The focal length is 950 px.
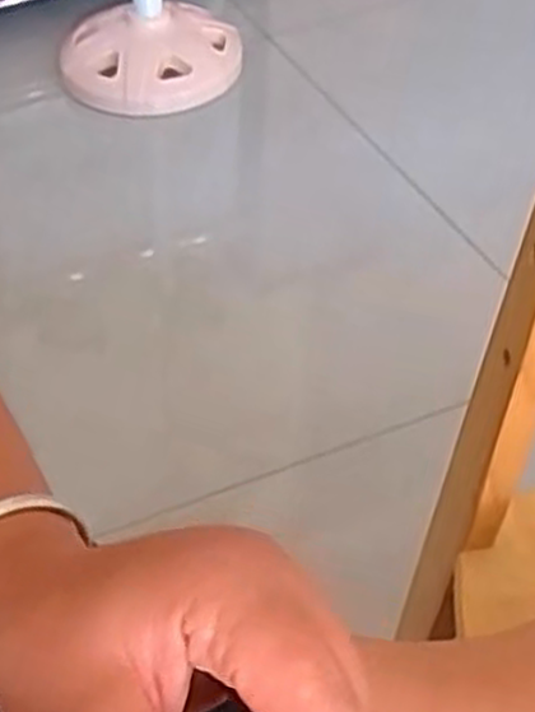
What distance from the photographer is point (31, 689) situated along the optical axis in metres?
0.222

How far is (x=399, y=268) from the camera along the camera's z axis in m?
1.754

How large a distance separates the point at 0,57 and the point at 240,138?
1.309ft

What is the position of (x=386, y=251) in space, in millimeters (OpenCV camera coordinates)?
(195, -170, 1691)

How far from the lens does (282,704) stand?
209mm

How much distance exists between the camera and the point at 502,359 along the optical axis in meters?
0.527

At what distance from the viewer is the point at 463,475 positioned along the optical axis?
581 mm

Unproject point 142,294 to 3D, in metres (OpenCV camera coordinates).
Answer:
(-0.290, -0.136, 2.187)

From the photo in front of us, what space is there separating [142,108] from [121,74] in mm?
55

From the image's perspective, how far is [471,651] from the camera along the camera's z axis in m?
0.450

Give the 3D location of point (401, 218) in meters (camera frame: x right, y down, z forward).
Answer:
(0.208, -0.213, 1.610)

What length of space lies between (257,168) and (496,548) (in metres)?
1.098

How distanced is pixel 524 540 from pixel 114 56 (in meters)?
1.079

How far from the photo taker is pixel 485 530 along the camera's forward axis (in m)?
0.597

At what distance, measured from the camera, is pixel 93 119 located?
1586mm

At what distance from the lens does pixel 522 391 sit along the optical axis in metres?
0.519
